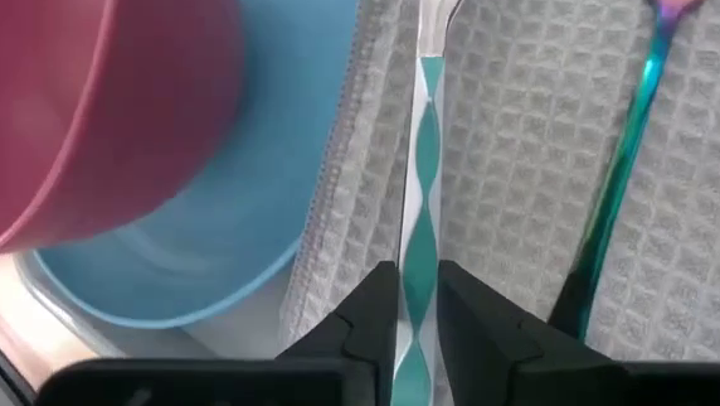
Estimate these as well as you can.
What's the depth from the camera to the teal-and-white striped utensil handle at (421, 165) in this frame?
about 0.103 metres
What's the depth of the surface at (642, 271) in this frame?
about 0.100 metres
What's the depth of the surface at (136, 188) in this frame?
about 0.124 metres
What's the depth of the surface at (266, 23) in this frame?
about 0.182 metres
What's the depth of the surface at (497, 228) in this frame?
about 0.120 metres
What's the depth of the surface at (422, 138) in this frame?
about 0.103 metres
